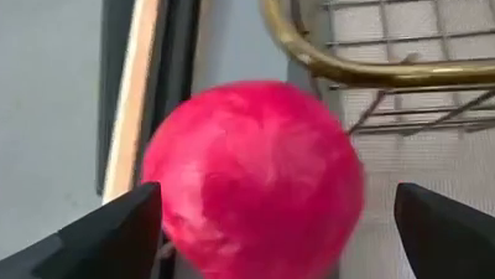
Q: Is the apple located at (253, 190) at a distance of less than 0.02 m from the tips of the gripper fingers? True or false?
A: true
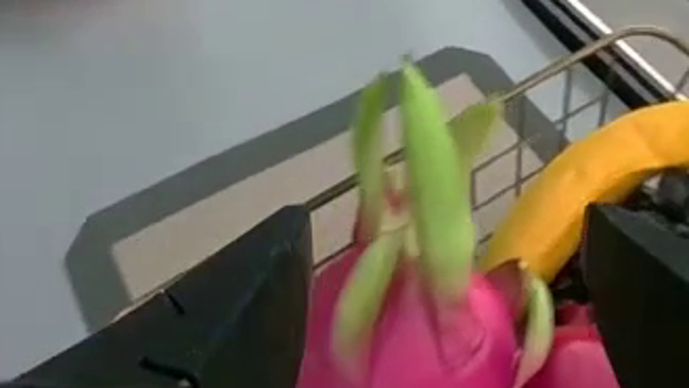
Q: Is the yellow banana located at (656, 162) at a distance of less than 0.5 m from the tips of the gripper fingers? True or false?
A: true
